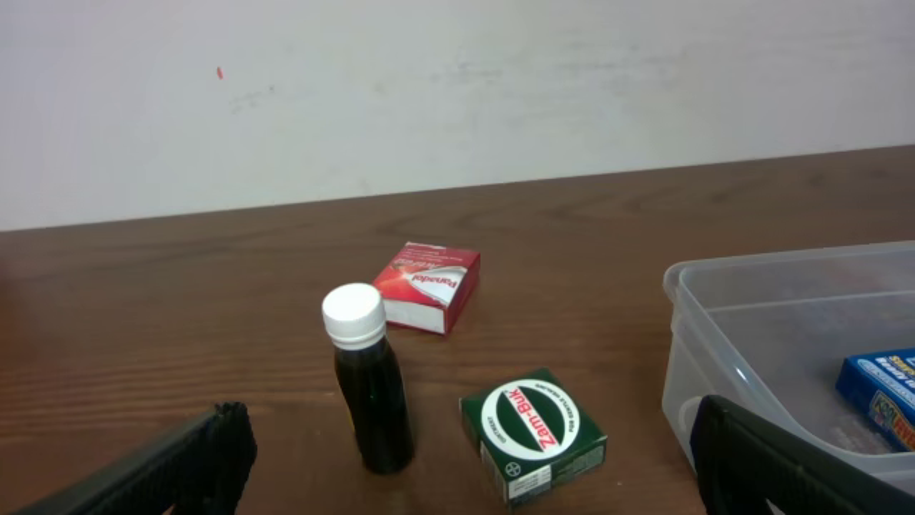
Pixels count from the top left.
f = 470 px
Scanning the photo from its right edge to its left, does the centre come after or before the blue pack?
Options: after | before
after
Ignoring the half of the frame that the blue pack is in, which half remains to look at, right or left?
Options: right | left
left
